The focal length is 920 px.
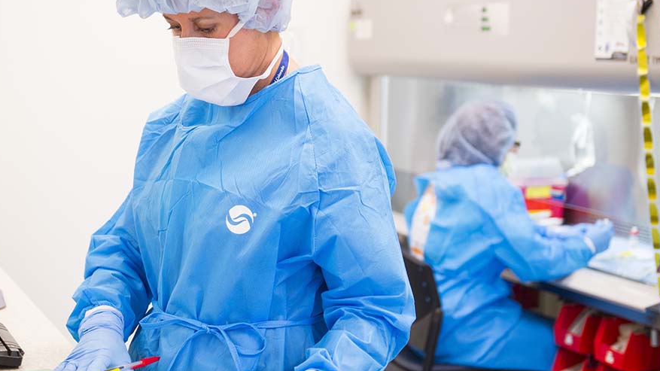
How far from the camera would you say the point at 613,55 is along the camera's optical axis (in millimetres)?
2361

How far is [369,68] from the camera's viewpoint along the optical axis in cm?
361

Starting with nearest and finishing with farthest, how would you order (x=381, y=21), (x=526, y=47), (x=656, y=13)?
1. (x=656, y=13)
2. (x=526, y=47)
3. (x=381, y=21)

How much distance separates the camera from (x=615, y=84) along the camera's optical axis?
2403 millimetres

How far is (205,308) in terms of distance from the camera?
1309 mm

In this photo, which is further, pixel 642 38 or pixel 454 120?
pixel 454 120

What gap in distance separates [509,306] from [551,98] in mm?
846

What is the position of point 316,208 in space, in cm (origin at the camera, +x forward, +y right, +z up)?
(127, -2, -3)

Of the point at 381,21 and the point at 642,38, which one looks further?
the point at 381,21

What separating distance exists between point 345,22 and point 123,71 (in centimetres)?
91

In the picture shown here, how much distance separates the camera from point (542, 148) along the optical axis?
3345mm

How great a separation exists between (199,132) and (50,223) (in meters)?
2.18

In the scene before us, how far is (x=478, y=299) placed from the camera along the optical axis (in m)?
2.76

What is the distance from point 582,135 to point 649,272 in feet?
2.27

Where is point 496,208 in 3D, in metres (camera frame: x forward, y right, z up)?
(2.73, 0.49, -0.07)

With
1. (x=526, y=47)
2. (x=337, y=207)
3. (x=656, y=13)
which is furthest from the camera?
(x=526, y=47)

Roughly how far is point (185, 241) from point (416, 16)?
2.09m

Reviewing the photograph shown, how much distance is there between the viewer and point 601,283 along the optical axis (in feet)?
8.39

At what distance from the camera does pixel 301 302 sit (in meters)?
1.34

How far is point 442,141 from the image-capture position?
2983mm

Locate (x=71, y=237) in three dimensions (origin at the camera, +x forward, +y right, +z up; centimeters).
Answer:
(342, -98, -20)

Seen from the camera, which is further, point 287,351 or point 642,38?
point 642,38

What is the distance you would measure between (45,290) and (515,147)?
1795mm
